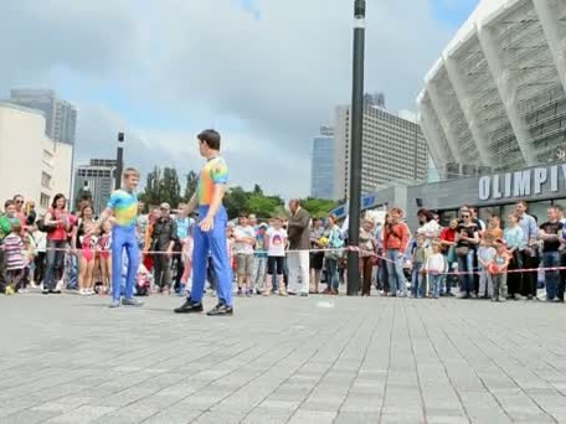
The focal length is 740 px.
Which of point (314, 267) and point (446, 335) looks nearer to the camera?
point (446, 335)

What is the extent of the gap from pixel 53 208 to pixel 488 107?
1795 inches

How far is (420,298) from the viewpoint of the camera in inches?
620

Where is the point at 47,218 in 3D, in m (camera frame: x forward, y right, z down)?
(14.44, -4.61, 0.13)

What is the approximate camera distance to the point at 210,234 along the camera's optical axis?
8.41 metres

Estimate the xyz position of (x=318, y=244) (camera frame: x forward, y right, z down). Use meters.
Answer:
(19.00, 0.91, 0.84)

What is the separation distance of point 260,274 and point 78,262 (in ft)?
13.1

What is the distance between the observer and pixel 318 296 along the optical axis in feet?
50.2

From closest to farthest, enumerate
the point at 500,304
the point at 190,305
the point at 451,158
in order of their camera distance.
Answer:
1. the point at 190,305
2. the point at 500,304
3. the point at 451,158

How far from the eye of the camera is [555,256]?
572 inches

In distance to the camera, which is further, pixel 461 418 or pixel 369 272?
pixel 369 272

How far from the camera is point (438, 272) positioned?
16.0m

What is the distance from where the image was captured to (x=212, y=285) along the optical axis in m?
16.2

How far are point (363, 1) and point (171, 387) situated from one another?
14762 millimetres

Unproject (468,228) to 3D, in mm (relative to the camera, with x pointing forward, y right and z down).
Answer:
(16077, 4006, 362)

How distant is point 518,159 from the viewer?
47.8 meters

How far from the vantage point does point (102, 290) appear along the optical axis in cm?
1485

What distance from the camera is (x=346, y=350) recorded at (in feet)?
18.5

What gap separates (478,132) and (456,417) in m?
55.7

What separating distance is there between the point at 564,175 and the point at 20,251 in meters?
24.8

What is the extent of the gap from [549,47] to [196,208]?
39.4m

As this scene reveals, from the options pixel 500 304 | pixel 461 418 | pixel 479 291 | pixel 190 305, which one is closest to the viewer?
pixel 461 418

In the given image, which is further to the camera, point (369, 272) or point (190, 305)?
point (369, 272)
